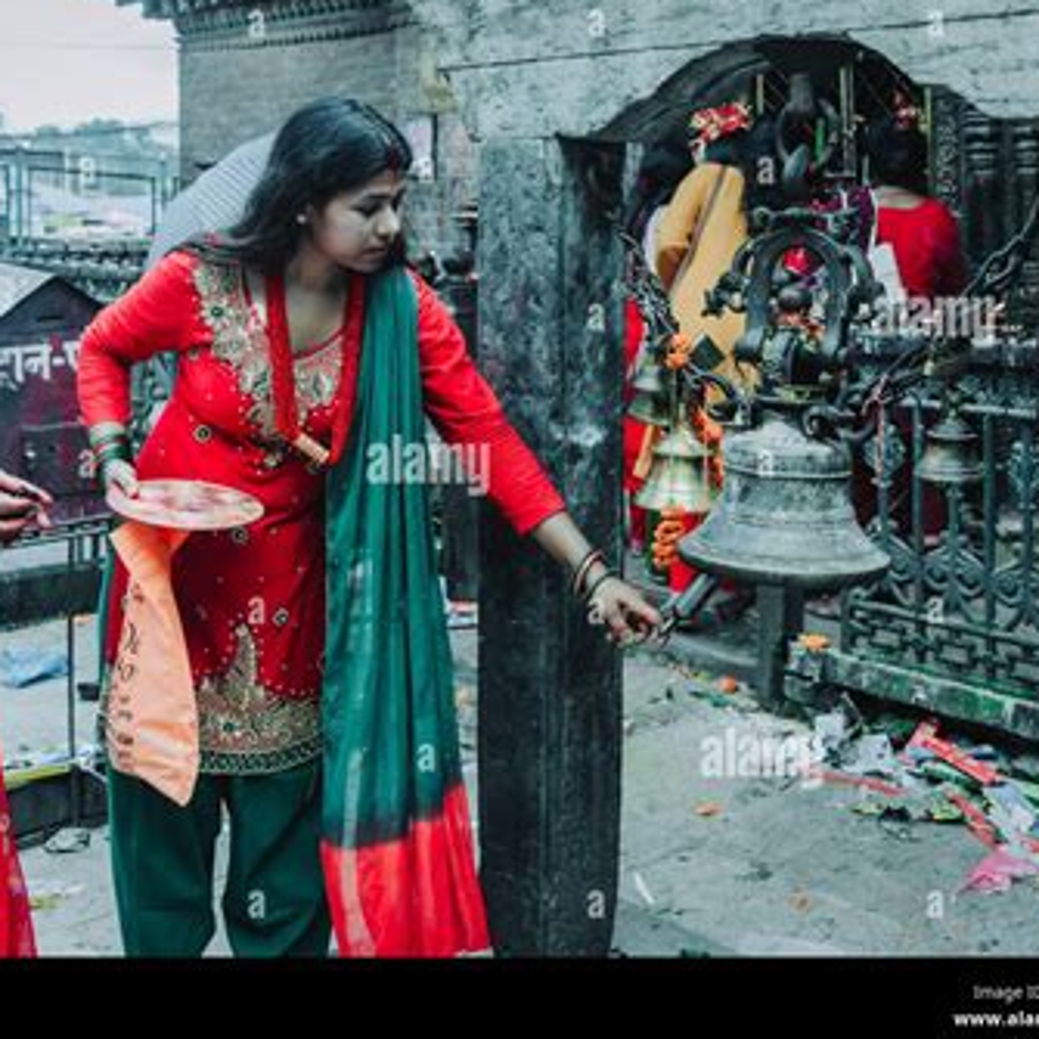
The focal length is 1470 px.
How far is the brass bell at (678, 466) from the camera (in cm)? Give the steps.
Endpoints: (682, 416), (681, 516)
Physical size ≈ 25.4 cm
Size in pixels = √((682 - 681)² + (516 - 416)²) = 100 px
Distance from the camera = focal length · physical size / size in pixels = 1470 · 25.4 / 100 = 373.4 cm
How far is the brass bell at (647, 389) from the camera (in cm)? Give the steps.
Endpoints: (655, 347), (646, 424)
Physical size ≈ 17.8 cm
Size in pixels = √((655 - 646)² + (424 - 347)²) = 78 px
Distance from the camera = focal length · physical size / size in pixels = 1470 · 17.8 / 78 = 335.5 cm
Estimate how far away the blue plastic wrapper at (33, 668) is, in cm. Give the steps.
Endpoints: (0, 670), (69, 666)
Physical size ≈ 31.8 cm
Size in pixels = √((69 - 0)² + (670 - 666)²) = 69 px
Distance from the camera = focal length · physical size / size in pixels = 1470 · 31.8 / 69 = 677.5 cm
